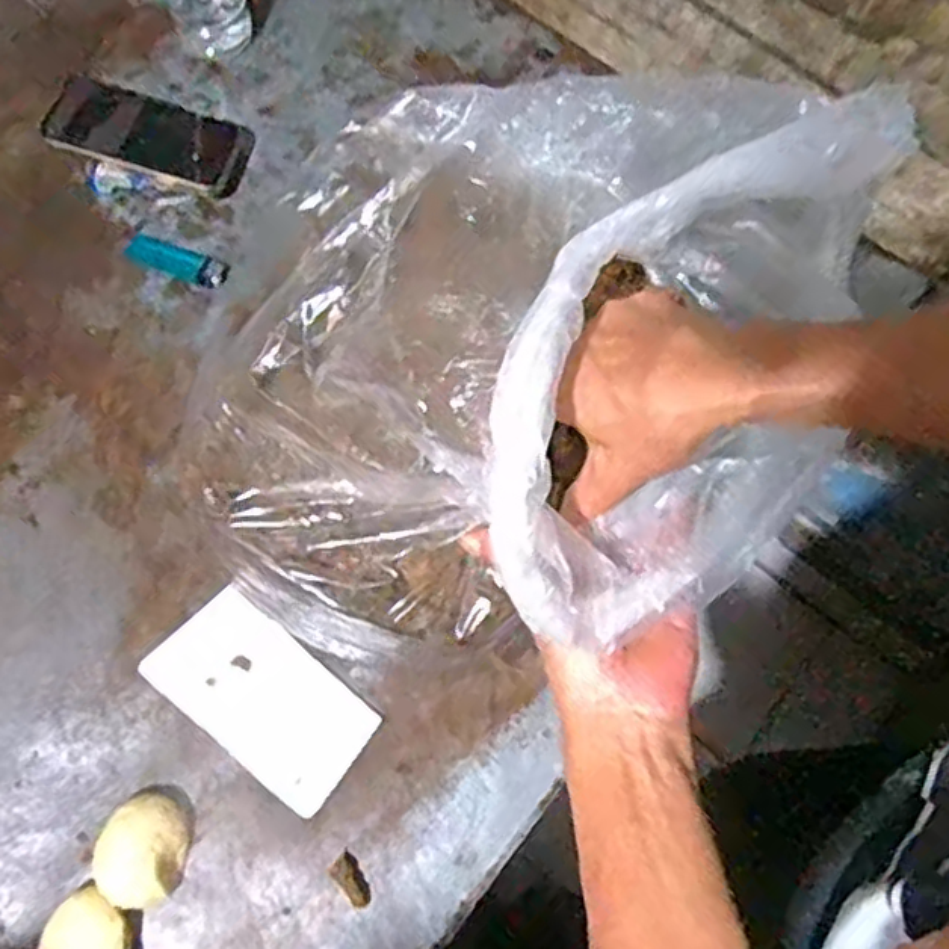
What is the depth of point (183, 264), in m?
0.705
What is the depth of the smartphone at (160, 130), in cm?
73.1
